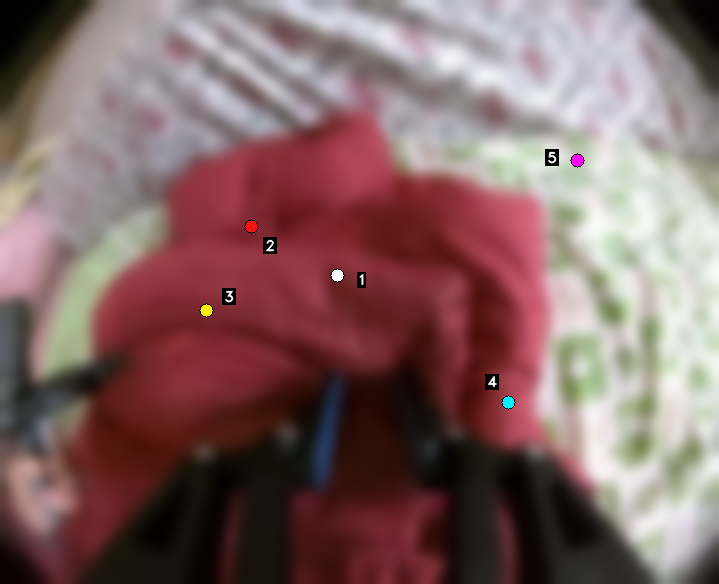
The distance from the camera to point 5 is 8 in.
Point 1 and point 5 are 12 in apart.
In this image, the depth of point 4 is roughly 4 in.
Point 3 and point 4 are 6 in apart.
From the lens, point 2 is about 9 in away.
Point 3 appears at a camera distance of 5 in.
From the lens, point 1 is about 5 in away.
